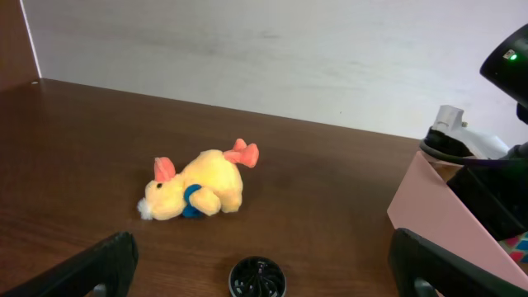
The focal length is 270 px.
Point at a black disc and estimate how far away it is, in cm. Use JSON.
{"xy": [257, 280], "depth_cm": 23.7}
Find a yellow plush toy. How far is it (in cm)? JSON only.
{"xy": [191, 193], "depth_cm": 30.0}
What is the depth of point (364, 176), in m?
0.454
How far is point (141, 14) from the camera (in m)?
0.536
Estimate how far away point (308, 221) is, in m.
0.344
